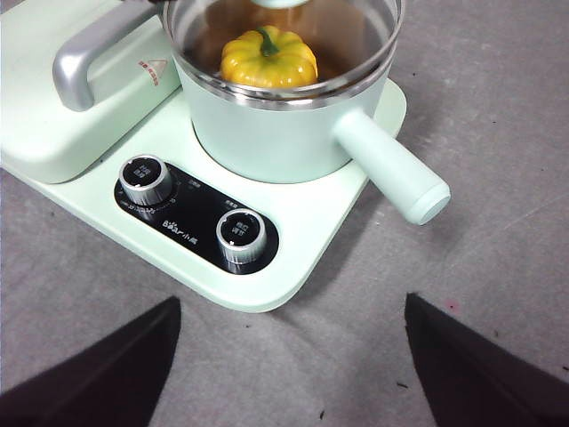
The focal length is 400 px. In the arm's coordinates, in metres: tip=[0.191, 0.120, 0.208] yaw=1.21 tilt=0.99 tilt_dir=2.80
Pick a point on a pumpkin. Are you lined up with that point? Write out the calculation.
Pumpkin: pixel (268, 58)
Where the gripper would land, going straight down: (297, 414)
Gap right in the image ~ -0.022 m
Gap up in the image ~ 0.230 m
Image right, in the arm's axes = (cos(yaw), sin(yaw)) = (cos(1.21), sin(1.21)) = (0.353, 0.936)
Image up, in the arm's axes = (-sin(yaw), cos(yaw)) = (-0.936, 0.353)
Move = gap right * image right + gap up * image up = -0.022 * (0.353, 0.936) + 0.230 * (-0.936, 0.353) = (-0.223, 0.061) m
Goal = tip + move = (0.191, 0.120) + (-0.223, 0.061) = (-0.032, 0.181) m
Length of the move = sqrt((-0.223)**2 + 0.061**2) = 0.231 m
Lined up (within 0.02 m)? 0.231 >= 0.02, so no
